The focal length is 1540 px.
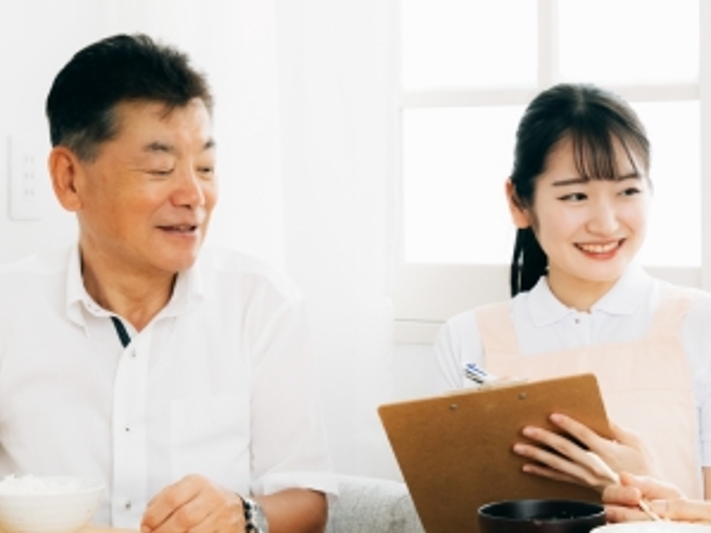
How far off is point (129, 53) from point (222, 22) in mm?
720

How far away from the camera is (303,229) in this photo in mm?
3077

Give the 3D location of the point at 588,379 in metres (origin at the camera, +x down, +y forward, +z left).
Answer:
(0.13, 1.76, -0.27)

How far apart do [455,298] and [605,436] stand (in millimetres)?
1278

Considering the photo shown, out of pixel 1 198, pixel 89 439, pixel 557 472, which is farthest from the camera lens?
pixel 1 198

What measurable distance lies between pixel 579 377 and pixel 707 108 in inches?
47.7

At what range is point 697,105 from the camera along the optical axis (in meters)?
2.92

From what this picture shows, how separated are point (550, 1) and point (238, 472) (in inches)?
47.0

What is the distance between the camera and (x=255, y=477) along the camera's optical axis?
95.0 inches

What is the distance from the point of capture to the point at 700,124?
286 cm

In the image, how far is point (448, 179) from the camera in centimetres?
322

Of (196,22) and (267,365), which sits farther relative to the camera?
(196,22)

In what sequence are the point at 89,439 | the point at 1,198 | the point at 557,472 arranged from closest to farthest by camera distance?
the point at 557,472
the point at 89,439
the point at 1,198

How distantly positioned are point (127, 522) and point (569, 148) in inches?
36.7

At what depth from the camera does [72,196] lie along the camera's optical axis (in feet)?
7.99

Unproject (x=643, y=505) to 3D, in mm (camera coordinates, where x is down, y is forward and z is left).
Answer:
(266, 1703, -321)

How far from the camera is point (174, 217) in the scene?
236 cm

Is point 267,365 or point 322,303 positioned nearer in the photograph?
point 267,365

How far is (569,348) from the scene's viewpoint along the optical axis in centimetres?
259

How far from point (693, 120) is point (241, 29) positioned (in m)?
0.91

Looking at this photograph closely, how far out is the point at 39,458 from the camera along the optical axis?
2.37 m

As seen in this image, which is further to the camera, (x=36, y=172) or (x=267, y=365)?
(x=36, y=172)

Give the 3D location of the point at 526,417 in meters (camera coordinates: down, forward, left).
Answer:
(0.18, 1.83, -0.20)
